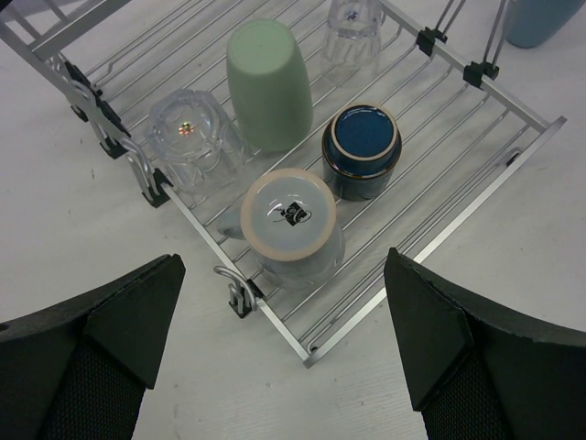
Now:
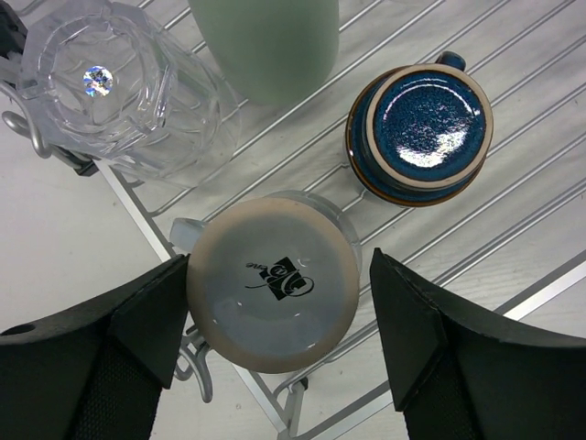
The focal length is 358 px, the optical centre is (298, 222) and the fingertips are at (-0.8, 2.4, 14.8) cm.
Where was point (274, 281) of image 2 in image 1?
[288, 216]
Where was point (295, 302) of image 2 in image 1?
[302, 225]
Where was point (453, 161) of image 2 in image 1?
[381, 145]
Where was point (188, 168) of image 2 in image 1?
[229, 185]
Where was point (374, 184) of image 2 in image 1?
[341, 168]
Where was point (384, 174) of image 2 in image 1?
[345, 158]
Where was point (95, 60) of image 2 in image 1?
[186, 119]
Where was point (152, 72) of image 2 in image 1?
[216, 124]
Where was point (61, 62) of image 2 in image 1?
[168, 120]
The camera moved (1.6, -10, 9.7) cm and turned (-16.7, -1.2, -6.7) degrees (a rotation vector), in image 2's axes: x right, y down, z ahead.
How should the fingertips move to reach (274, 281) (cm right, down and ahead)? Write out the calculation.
Same point in image 1: (288, 216)
Lens distortion: small
Corrected for the turn = (288, 216) rotated by (16.7, 1.2, 6.7) degrees = (302, 108)
Shift in y = 108 - 281 = -173 px
Pixels from centre = 108 - 222 = -114 px
Depth = (focal length * move down - pixels from centre * move ahead) / shift = (358 * (-10) - (-114) * 9.7) / (-173) = (-3580 - (-1105.8)) / (-173) = -2474.2 / (-173) = 14.3 cm
Right of the camera = (x - centre x) * depth / focal length = (274 - 298) * 14.3 / 358 = -1.0 cm
Down from the camera = (y - centre y) * depth / focal length = (281 - 222) * 14.3 / 358 = 2.4 cm
From the fingertips = (right, down, depth) - fingertips = (-1.0, 2.4, 14.3) - (-0.8, 2.4, 14.8) = (-0.2, 0.0, -0.5) cm
If I closed now, would that point be between the fingertips? yes
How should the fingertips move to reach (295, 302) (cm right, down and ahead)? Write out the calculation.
Same point in image 1: (302, 225)
Lens distortion: small
Corrected for the turn = (302, 225) rotated by (16.7, 1.2, 6.7) degrees = (316, 119)
Shift in y = 119 - 302 = -183 px
Pixels from centre = 119 - 222 = -103 px
Depth = (focal length * move down - pixels from centre * move ahead) / shift = (358 * (-10) - (-103) * 9.7) / (-183) = (-3580 - (-999.1)) / (-183) = -2580.9 / (-183) = 14.1 cm
Right of the camera = (x - centre x) * depth / focal length = (295 - 298) * 14.1 / 358 = -0.1 cm
Down from the camera = (y - centre y) * depth / focal length = (302 - 222) * 14.1 / 358 = 3.2 cm
From the fingertips = (right, down, depth) - fingertips = (-0.1, 3.2, 14.1) - (-0.8, 2.4, 14.8) = (0.7, 0.8, -0.7) cm
If I closed now, would that point be between the fingertips? yes
